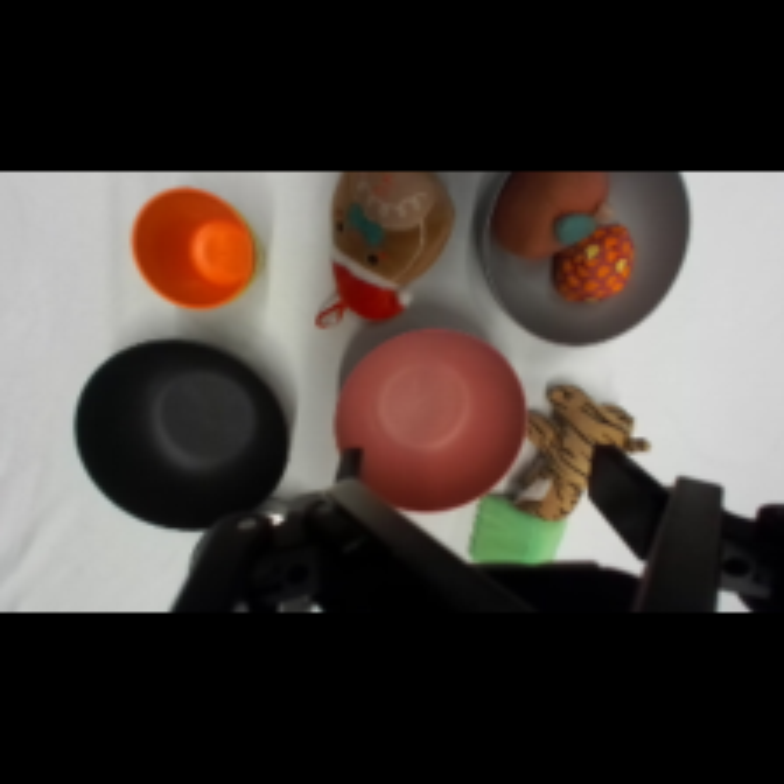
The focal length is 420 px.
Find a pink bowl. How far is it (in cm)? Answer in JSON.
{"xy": [432, 418], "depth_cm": 44.0}
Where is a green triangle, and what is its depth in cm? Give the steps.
Location: (516, 530)
Opposite edges: (472, 524), (555, 553)
Apparent size = √((555 - 472)² + (553 - 524)²) = 88 px
Real size ≈ 9.0 cm
Depth = focal length × real size / apparent size = 420 × 9.0 / 88 = 43.0 cm
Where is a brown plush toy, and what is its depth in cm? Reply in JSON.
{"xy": [390, 236], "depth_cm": 34.3}
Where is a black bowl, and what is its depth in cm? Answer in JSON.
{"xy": [180, 432], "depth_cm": 41.9}
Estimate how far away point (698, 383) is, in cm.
46.3
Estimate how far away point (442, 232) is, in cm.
35.9
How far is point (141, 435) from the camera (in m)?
0.41
